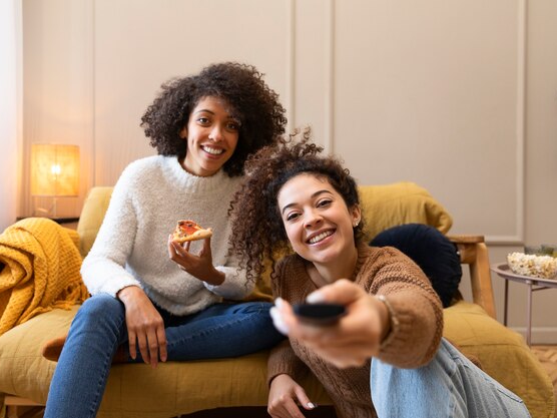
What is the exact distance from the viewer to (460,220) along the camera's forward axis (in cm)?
279

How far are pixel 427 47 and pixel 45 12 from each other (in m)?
1.97

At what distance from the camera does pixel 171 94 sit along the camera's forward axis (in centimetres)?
163

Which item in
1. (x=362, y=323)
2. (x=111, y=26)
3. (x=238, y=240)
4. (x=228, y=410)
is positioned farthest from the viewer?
(x=111, y=26)

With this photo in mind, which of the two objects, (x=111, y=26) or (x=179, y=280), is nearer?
(x=179, y=280)

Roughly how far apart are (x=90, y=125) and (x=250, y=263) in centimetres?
167

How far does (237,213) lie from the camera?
141 cm

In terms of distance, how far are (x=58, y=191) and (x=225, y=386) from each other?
1485 millimetres

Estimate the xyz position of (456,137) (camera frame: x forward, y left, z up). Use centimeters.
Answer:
(278, -94, 38)

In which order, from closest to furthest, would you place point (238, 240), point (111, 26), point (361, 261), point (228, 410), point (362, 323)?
point (362, 323), point (361, 261), point (238, 240), point (228, 410), point (111, 26)

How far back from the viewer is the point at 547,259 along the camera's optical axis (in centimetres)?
166

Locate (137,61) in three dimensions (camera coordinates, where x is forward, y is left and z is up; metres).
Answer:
(2.70, 0.72, 0.76)

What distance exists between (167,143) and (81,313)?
599 mm

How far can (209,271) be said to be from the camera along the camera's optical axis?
1.41 meters

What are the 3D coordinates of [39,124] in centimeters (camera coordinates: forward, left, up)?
(268, 122, 43)

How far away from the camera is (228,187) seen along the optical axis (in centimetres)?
159

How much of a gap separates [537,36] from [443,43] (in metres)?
0.51

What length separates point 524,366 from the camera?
144 cm

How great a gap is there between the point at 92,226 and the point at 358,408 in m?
1.31

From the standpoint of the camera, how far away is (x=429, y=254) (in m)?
1.72

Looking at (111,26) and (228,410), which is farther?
(111,26)

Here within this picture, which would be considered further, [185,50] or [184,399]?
[185,50]

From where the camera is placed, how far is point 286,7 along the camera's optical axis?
107 inches
